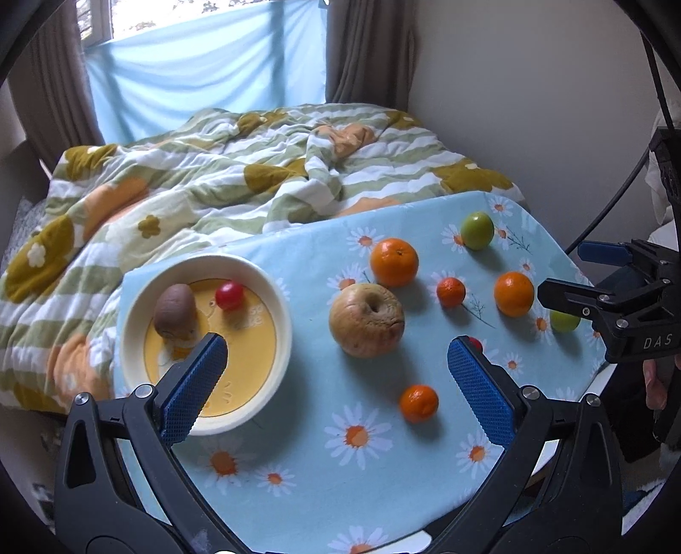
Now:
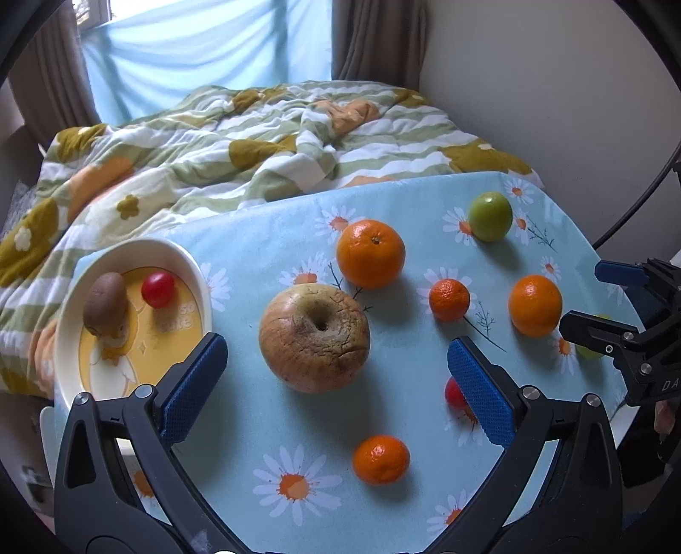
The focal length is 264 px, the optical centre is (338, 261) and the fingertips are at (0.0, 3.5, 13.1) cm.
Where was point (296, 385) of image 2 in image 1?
[362, 349]
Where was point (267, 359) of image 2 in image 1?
[337, 337]
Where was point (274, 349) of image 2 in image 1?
[349, 325]
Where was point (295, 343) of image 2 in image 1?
[363, 319]
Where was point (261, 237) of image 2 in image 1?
[307, 252]
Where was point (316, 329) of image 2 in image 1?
[372, 311]
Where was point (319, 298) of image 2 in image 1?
[372, 291]
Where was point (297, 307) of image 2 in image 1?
[360, 297]
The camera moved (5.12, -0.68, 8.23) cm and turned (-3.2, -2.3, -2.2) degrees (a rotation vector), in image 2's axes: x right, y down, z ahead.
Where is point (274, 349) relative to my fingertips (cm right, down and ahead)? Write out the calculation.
Match in image 1: (349, 325)
Lens distortion: small
Without the rotation = (349, 325) rotated by (3.2, 2.3, 2.2) degrees = (357, 310)
Parallax in x = 357 - 274 = 83 px
Pixels from centre = 357 - 338 = 19 px
Depth = (focal length * move right - pixels from centre * move ahead) / parallax = (264 * 5.12 - 19 * 8.23) / 83 = (1351.68 - 156.37) / 83 = 1195.31 / 83 = 14.4 cm
Right of the camera ≈ -3.7 cm
Down from the camera ≈ 5.1 cm
Offset = (right, down, depth) - fingertips = (-3.7, 5.1, 14.4) - (0.0, 3.5, 13.1) = (-3.7, 1.6, 1.3) cm
Between the fingers? no
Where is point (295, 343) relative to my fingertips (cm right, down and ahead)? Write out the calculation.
Match in image 1: (363, 319)
Lens distortion: small
Without the rotation = (363, 319) rotated by (3.2, 2.3, 2.2) degrees = (371, 305)
Parallax in x = 371 - 295 = 76 px
Pixels from centre = 371 - 338 = 33 px
Depth = (focal length * move right - pixels from centre * move ahead) / parallax = (264 * 5.12 - 33 * 8.23) / 76 = (1351.68 - 271.59) / 76 = 1080.09 / 76 = 14.2 cm
Right of the camera ≈ -2.5 cm
Down from the camera ≈ 4.6 cm
Offset = (right, down, depth) - fingertips = (-2.5, 4.6, 14.2) - (0.0, 3.5, 13.1) = (-2.5, 1.1, 1.1) cm
Between the fingers? maybe
